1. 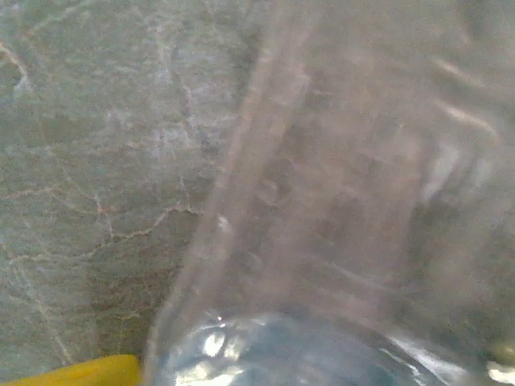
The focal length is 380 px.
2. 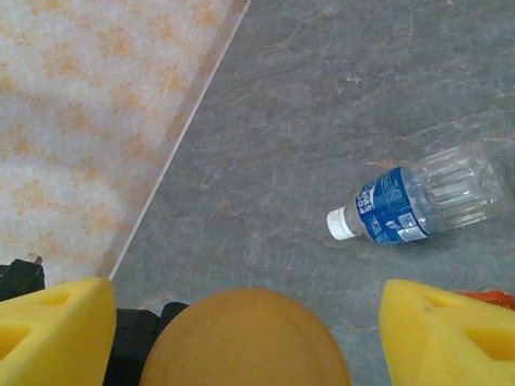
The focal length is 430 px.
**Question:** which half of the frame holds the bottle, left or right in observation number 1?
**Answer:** Right

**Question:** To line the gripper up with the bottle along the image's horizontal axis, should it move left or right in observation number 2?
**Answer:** Right

